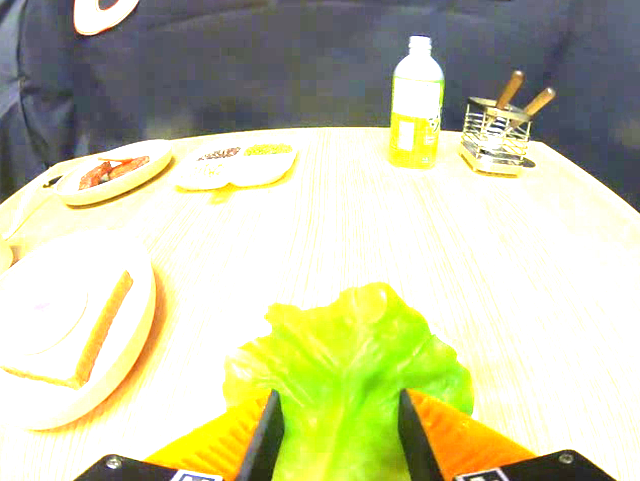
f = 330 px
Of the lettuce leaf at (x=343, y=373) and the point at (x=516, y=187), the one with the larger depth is the point at (x=516, y=187).
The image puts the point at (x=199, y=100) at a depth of 27.2 inches.
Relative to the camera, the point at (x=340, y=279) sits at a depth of 9.7 inches.
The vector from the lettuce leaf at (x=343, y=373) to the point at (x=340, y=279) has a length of 4.4 inches.
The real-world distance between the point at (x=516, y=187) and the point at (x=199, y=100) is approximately 27.4 inches.
